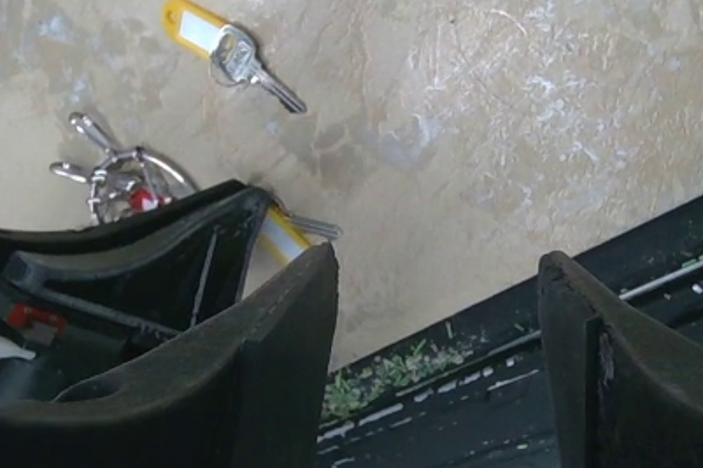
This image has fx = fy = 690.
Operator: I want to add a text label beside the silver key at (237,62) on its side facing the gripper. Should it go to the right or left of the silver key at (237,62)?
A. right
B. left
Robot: A
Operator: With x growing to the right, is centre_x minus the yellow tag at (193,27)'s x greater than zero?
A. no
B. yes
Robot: B
